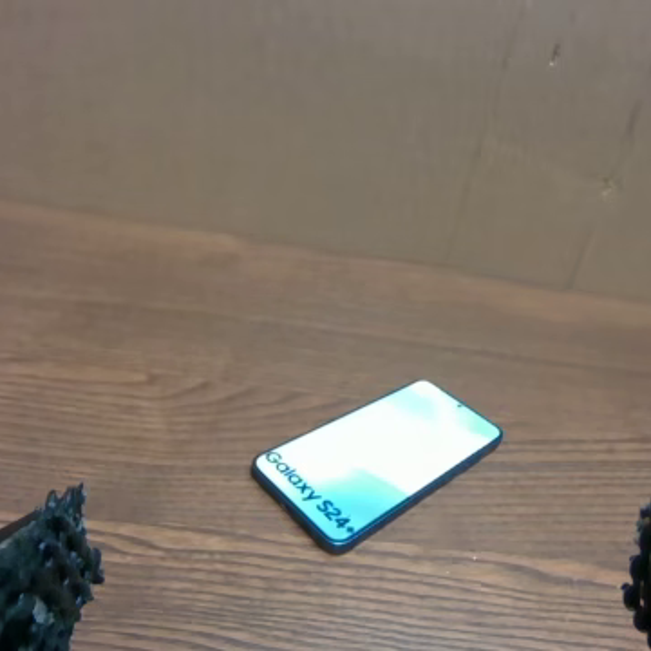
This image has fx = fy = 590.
The along-axis distance from the fingertips to the phone at pixel (355,471) works out to 19 cm.
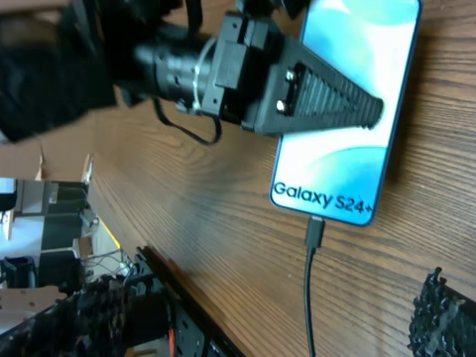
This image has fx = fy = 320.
The along-axis distance from the fingertips to the phone at pixel (359,31) works out to 17 cm.
